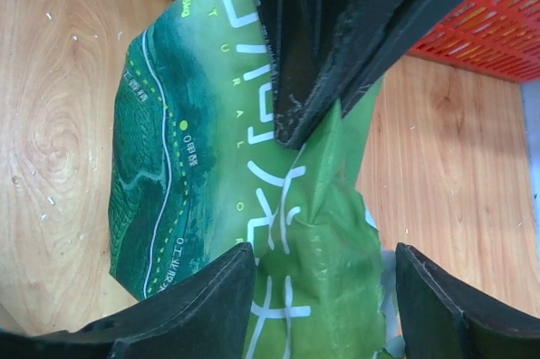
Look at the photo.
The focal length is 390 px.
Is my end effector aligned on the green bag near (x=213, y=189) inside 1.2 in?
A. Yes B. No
B.
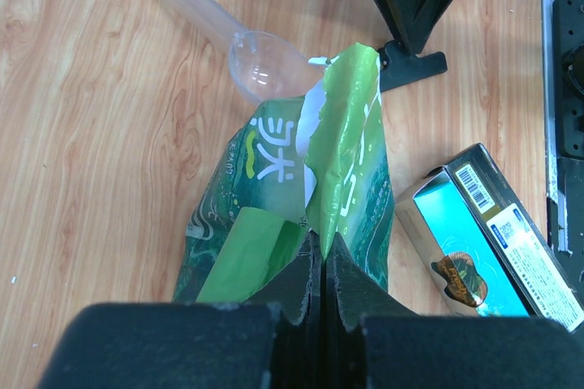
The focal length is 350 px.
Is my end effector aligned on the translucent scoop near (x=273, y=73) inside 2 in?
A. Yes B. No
B.
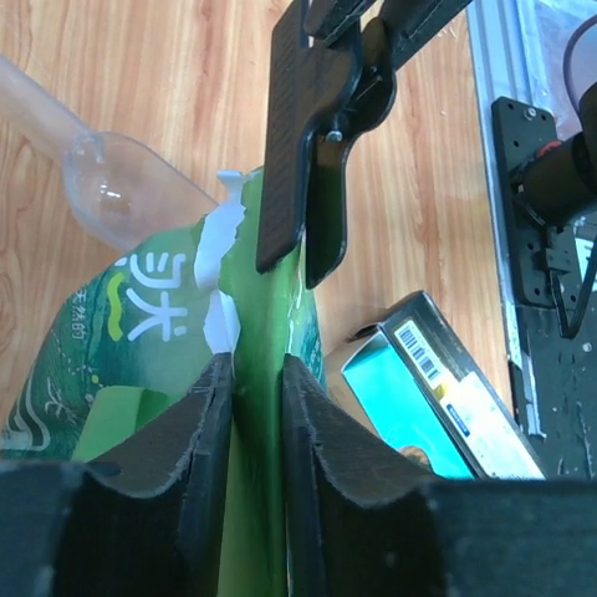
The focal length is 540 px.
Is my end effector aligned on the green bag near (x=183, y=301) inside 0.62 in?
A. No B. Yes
A.
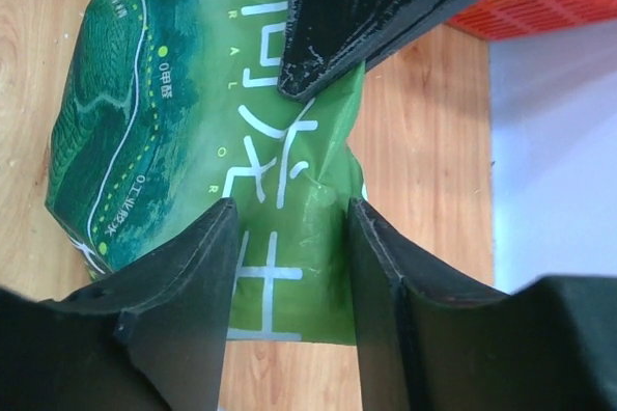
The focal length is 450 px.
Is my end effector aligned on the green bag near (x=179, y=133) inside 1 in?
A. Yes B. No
B.
